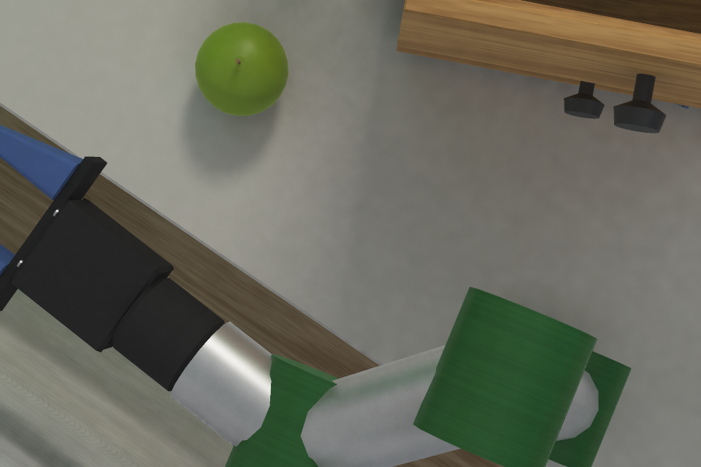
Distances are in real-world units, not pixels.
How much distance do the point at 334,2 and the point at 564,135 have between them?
19.1cm

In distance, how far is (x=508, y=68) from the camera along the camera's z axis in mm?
1126

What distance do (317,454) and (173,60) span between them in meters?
0.430

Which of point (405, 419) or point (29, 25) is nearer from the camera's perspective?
point (405, 419)

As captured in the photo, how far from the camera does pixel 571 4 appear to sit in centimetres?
89.4

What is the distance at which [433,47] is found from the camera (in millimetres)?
877

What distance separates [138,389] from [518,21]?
75.8cm

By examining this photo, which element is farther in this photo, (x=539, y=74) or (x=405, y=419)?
(x=539, y=74)

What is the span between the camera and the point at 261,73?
1.096 m

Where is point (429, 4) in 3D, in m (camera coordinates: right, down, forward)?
(0.039, -0.112, 0.785)

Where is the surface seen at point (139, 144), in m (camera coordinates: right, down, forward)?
(-0.151, -0.064, 1.151)

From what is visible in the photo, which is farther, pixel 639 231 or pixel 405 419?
pixel 639 231

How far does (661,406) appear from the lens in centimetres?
114.3

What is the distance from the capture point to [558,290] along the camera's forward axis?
1146mm

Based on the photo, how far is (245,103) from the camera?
1103 millimetres

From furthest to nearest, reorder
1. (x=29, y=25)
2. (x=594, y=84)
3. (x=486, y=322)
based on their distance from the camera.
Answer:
(x=29, y=25)
(x=594, y=84)
(x=486, y=322)

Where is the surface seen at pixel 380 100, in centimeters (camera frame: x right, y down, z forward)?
(2.2, -9.6, 115.2)

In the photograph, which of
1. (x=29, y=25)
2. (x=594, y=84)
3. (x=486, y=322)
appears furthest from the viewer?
(x=29, y=25)

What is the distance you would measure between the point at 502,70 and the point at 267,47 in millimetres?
169

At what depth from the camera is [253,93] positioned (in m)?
1.099

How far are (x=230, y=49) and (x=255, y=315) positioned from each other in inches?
30.11

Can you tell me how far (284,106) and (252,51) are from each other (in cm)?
6.9

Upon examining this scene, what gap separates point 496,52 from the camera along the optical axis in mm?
852
